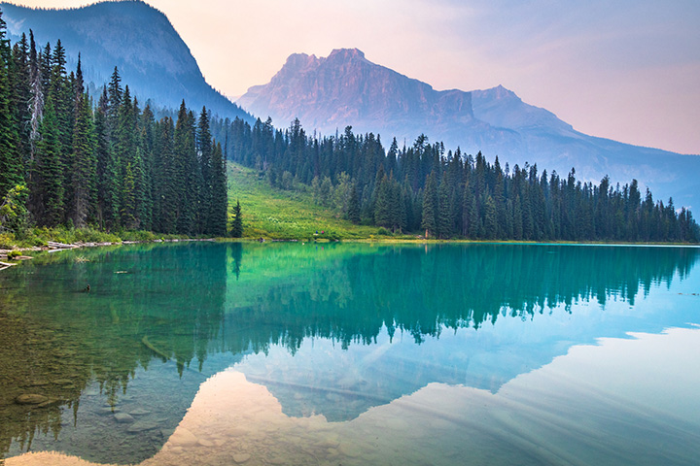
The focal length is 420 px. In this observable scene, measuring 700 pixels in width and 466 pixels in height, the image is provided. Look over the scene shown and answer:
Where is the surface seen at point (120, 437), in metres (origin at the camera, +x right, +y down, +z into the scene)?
(-3.48, 3.09, 6.41)

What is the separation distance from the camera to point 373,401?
331 inches

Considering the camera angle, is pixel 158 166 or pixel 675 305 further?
pixel 158 166

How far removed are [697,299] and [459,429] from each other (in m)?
24.9

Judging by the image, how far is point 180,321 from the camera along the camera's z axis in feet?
47.2

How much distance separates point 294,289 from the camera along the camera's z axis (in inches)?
895

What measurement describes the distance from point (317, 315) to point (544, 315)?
1000 centimetres

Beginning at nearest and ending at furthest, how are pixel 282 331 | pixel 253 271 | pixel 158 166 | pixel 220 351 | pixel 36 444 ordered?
pixel 36 444 < pixel 220 351 < pixel 282 331 < pixel 253 271 < pixel 158 166

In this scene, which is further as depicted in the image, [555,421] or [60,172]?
[60,172]

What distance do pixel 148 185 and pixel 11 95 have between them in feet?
85.5

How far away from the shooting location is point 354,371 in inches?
402

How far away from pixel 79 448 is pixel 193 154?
79.3 meters

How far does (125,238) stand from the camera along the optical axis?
5928cm

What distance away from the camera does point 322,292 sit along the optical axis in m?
22.2

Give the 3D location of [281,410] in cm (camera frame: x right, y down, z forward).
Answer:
(-126, 326, 779)

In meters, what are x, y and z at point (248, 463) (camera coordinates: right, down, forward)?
(-1.41, 3.19, 5.86)

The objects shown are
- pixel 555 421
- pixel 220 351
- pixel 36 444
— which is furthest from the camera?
pixel 220 351

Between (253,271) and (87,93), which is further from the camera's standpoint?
(87,93)

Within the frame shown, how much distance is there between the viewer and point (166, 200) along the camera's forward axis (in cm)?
6956

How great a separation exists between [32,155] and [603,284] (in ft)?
175

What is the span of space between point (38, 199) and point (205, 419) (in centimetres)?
4784

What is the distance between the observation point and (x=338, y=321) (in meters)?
15.7

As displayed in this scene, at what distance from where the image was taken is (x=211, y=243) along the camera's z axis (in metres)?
69.1
